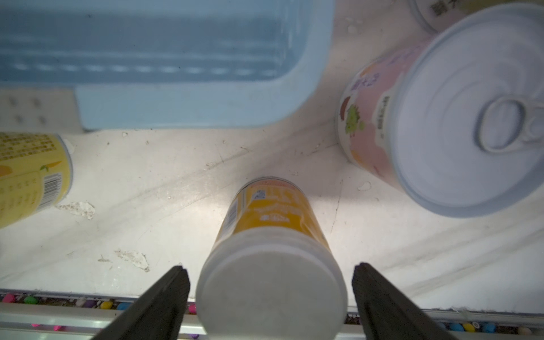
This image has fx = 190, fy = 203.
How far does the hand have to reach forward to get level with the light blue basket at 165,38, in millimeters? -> 79
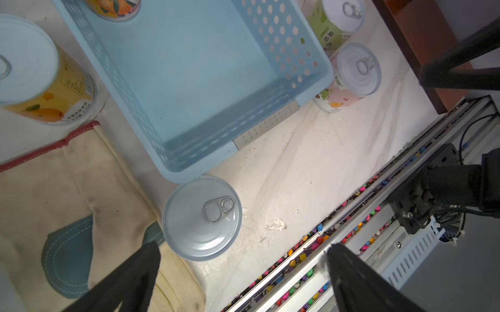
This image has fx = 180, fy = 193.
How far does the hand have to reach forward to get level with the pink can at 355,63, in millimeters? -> 211
